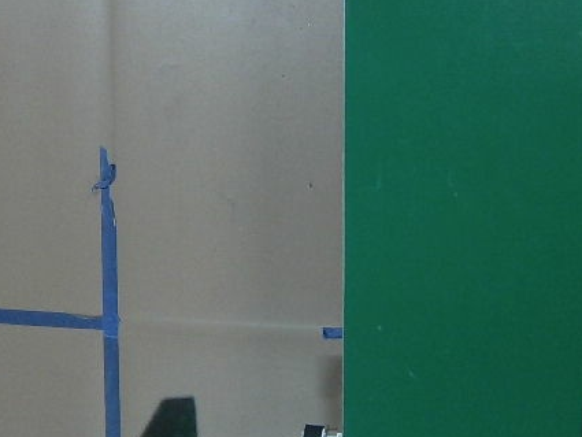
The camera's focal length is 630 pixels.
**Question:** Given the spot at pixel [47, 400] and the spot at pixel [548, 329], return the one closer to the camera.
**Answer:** spot at pixel [548, 329]

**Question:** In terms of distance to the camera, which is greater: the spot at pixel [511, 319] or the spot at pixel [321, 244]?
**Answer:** spot at pixel [321, 244]

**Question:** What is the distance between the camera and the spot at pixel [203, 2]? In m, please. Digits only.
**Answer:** 0.38

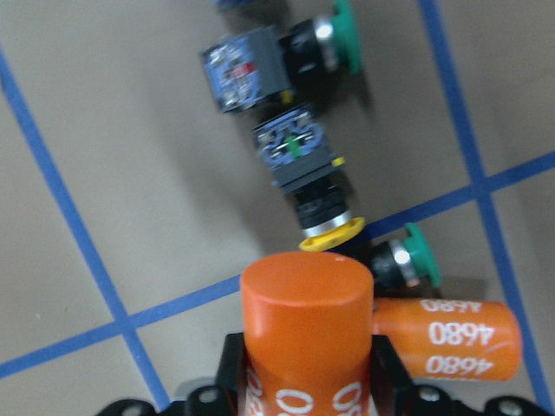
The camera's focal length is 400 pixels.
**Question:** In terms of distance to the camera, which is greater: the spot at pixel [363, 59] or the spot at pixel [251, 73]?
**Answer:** spot at pixel [363, 59]

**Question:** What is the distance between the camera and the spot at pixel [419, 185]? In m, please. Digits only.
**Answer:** 0.26

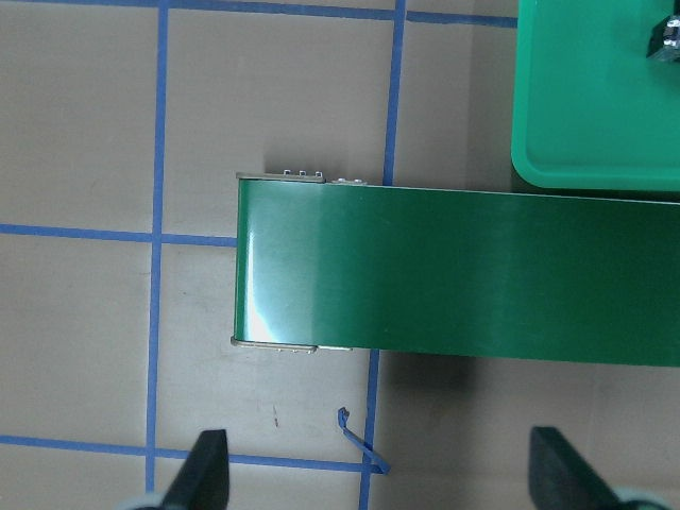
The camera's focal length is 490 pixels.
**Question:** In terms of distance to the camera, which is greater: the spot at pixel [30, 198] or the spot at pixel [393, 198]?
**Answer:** spot at pixel [30, 198]

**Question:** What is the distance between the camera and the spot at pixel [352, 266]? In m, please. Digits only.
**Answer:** 0.45

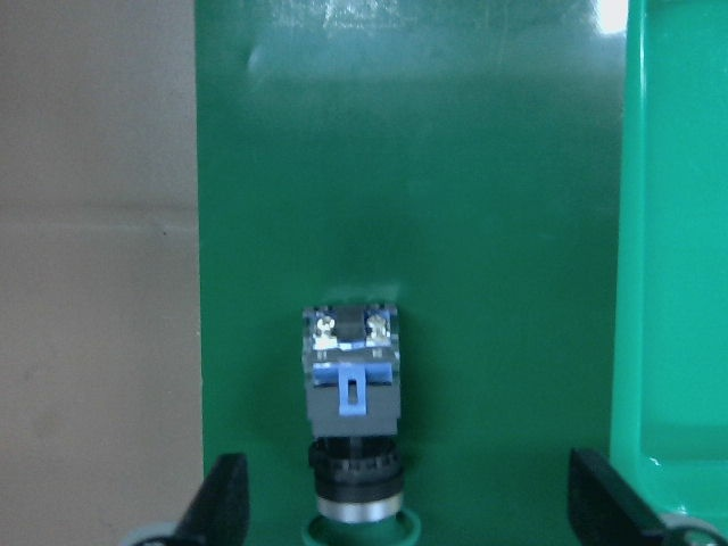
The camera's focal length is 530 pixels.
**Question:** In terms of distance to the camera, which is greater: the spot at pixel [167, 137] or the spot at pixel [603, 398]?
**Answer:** spot at pixel [167, 137]

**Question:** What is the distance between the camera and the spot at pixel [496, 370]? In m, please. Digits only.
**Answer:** 0.18

